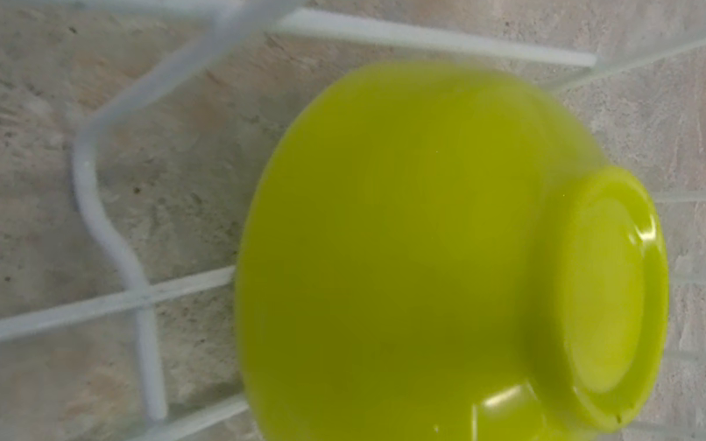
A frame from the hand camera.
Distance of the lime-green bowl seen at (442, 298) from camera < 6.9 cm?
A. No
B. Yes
A
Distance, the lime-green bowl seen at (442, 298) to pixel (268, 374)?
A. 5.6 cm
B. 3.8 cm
B
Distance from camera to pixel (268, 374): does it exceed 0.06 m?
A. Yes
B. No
A
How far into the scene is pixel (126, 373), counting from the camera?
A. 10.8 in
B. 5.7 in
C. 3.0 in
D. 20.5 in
B
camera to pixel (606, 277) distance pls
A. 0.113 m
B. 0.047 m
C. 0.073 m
A
